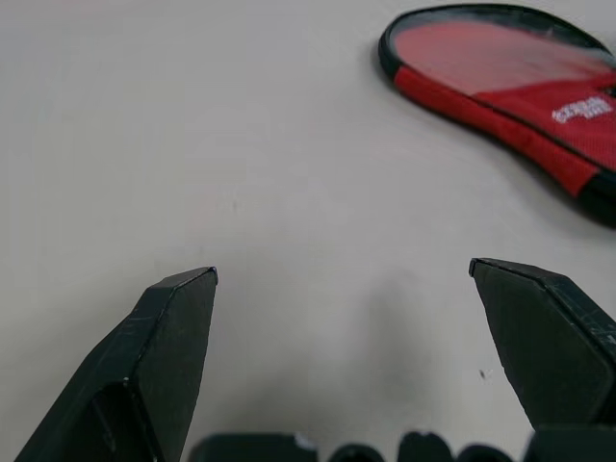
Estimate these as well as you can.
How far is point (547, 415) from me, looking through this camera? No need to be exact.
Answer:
7 cm
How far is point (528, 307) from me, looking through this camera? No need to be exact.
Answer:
8 cm
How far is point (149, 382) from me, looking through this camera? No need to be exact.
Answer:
6 cm
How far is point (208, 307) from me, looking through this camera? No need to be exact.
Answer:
10 cm
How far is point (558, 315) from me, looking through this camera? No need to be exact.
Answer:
7 cm
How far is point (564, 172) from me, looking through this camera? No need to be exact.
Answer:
19 cm
